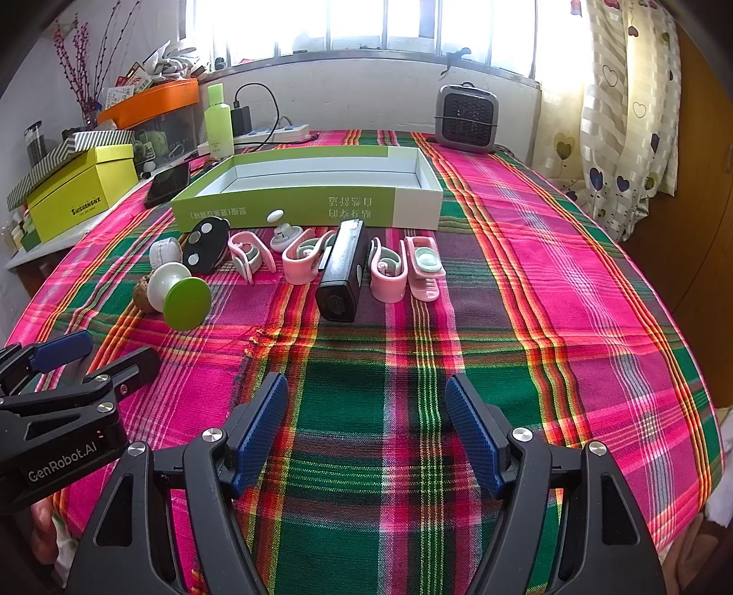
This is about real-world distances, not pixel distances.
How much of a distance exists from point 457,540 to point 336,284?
126mm

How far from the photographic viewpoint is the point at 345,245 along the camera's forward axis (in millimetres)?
159

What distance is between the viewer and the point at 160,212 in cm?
28.1

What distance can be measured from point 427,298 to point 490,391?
65 mm

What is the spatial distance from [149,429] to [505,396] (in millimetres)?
177

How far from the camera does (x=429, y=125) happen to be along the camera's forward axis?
619mm

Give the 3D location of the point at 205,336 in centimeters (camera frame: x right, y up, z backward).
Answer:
(-9.1, -1.7, -14.4)

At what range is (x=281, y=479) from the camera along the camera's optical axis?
93 mm

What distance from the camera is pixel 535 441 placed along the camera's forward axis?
2.54 inches

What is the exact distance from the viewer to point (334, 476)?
0.10 metres

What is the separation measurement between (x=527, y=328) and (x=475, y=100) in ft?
1.52

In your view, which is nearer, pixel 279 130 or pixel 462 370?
pixel 462 370

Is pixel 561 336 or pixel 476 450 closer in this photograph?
pixel 476 450

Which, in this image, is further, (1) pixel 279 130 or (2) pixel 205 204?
(1) pixel 279 130

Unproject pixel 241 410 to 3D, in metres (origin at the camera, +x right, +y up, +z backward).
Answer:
(-0.041, -0.035, -0.084)

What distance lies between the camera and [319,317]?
0.508 ft

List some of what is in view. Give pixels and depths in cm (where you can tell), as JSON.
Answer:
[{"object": "small grey heater", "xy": [467, 117], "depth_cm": 40.7}, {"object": "curtain", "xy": [628, 115]}, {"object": "black disc", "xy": [206, 245], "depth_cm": 18.3}]

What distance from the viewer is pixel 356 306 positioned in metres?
0.15
